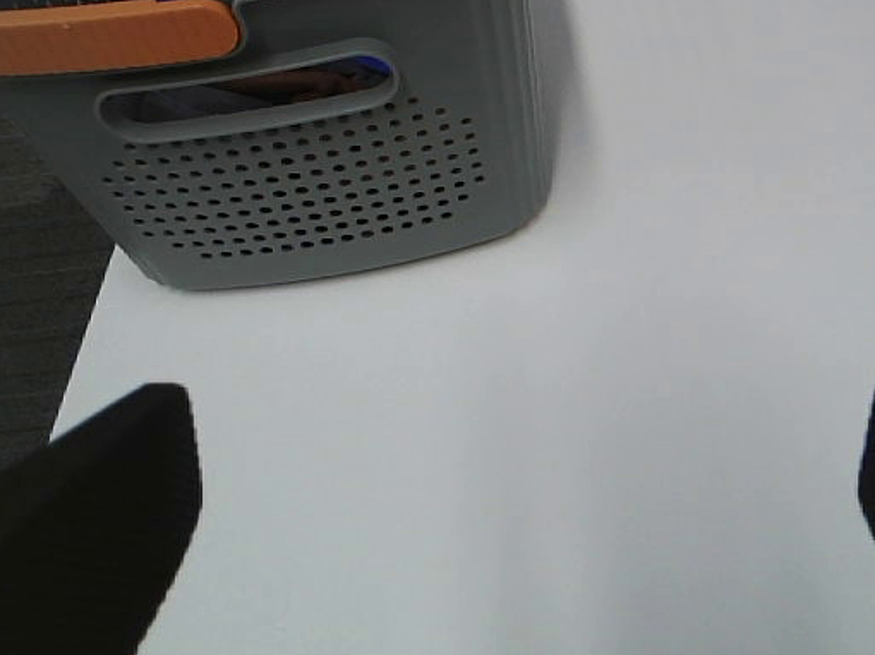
If the gripper pulled the orange handle sideways toward itself, which way would the orange handle slide, left or right, from the camera's view?
Right.
To push the orange handle out of the shot without it ever being centred, should the camera turn left or right?
Right.
